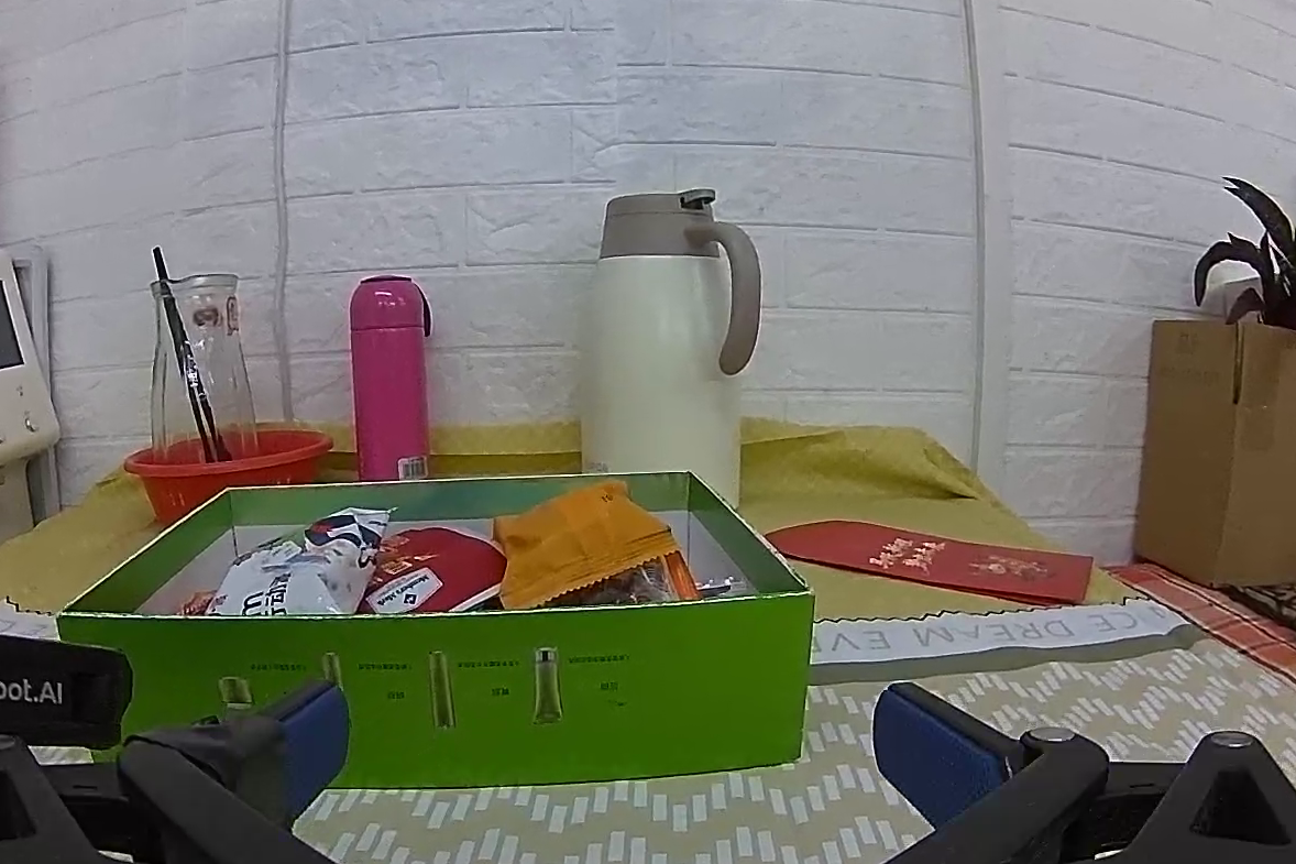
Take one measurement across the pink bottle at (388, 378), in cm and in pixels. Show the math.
True size ≈ 6.2 cm
Opposite edges: (352, 378), (425, 378)
Apparent size = 425 - 352 = 73 px
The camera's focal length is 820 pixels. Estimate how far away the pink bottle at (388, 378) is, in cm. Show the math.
Distance from the camera = focal length × true size / apparent size = 820 × 6.2 / 73 = 69.6 cm
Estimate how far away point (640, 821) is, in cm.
26.0
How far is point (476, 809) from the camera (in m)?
0.266
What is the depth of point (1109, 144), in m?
0.687
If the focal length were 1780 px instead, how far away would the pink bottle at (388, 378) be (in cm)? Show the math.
Distance from the camera = focal length × true size / apparent size = 1780 × 6.2 / 73 = 151.2 cm
